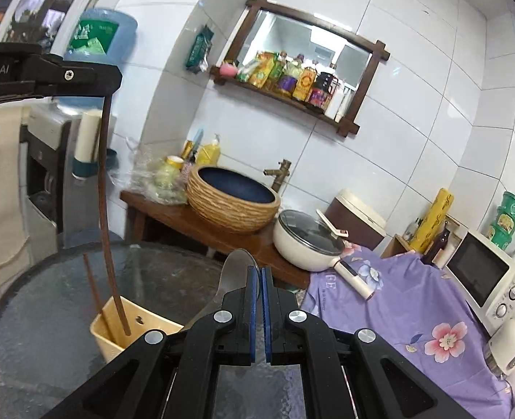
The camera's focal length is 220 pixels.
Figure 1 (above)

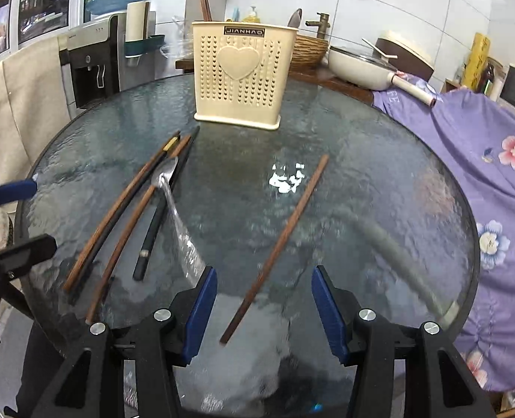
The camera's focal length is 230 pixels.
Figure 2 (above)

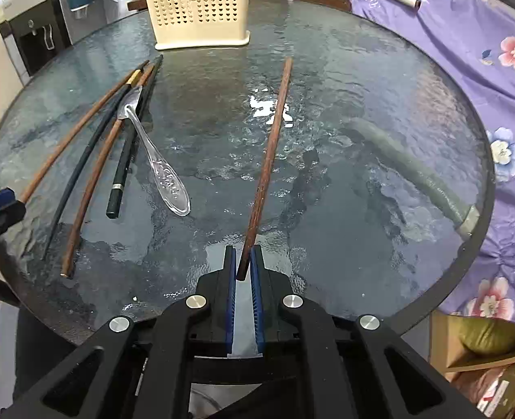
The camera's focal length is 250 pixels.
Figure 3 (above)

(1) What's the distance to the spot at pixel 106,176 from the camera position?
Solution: 0.161 metres
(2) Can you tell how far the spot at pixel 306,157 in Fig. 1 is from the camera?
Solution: 1.070 metres
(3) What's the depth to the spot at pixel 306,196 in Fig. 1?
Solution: 1.130 metres
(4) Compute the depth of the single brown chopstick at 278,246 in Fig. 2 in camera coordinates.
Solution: 0.183 metres
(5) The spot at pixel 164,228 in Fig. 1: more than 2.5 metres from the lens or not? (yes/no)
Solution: No
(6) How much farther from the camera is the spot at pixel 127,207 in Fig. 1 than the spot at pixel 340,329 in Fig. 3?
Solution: 0.778 metres
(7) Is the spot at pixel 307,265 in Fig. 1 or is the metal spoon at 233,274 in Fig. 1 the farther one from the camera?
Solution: The spot at pixel 307,265 in Fig. 1
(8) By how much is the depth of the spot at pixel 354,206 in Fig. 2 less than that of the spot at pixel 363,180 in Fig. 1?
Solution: 0.828 metres
